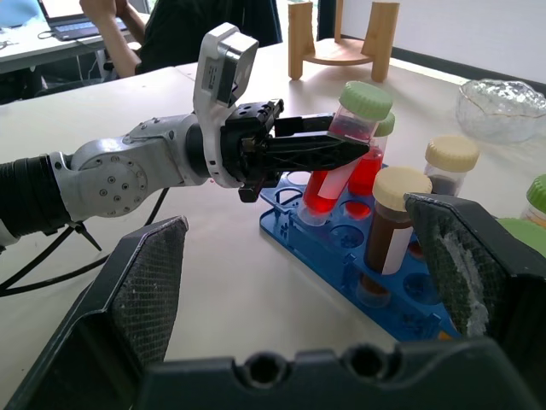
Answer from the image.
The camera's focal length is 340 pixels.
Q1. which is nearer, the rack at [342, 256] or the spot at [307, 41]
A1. rack at [342, 256]

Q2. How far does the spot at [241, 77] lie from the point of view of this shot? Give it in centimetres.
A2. 23.3

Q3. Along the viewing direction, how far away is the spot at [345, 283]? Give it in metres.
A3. 0.268

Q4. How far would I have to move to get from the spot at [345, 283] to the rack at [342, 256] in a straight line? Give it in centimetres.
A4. 3.0

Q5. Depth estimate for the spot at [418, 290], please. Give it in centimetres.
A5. 22.7

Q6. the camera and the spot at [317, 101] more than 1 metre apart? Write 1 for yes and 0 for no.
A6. 0

